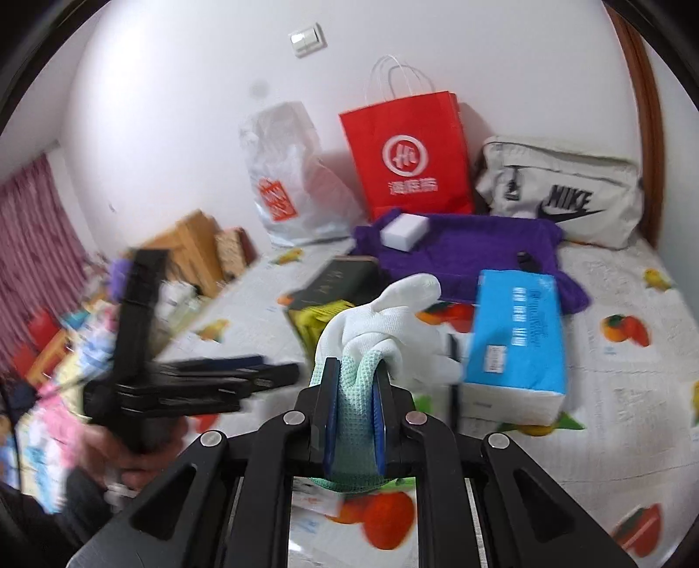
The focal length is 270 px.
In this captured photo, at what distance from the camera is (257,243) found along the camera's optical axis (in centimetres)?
93.8

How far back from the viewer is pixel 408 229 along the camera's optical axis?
1.474ft

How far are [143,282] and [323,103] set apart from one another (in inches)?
25.20

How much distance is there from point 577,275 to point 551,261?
62mm

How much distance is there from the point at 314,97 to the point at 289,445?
735 mm

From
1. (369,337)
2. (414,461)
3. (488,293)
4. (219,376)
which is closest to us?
(414,461)

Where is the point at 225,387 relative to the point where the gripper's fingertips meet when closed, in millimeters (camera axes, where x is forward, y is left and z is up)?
(6, 76, -15)

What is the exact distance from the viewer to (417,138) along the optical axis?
1.424 feet

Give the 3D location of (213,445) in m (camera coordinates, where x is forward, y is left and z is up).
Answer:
(0.061, 0.041, -0.042)

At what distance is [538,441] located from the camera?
16.4 cm

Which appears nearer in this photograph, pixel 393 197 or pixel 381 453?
pixel 381 453

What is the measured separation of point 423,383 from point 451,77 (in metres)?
0.615

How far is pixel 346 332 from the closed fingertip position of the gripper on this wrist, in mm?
25

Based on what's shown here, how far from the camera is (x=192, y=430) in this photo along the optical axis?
265mm

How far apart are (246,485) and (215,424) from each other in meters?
0.287

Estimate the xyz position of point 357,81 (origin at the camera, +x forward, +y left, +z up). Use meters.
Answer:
(0.487, -0.005, 0.509)

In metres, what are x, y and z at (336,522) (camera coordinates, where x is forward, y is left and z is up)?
(0.160, 0.016, -0.182)

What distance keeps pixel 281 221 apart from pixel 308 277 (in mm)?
177

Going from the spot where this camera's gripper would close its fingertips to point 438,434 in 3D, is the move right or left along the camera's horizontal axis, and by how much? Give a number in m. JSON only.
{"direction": "right", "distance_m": 0.023}

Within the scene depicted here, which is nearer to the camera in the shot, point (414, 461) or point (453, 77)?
point (414, 461)

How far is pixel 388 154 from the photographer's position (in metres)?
0.477

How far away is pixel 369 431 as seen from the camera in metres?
0.094

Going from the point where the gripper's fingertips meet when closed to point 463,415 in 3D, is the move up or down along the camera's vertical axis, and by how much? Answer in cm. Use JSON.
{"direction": "down", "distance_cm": 6.9}

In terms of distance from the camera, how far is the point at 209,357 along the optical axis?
37.8cm

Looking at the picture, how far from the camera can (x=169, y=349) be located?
16.74 inches

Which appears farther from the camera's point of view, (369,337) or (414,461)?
(369,337)

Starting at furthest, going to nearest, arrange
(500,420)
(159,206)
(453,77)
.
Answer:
(159,206), (453,77), (500,420)
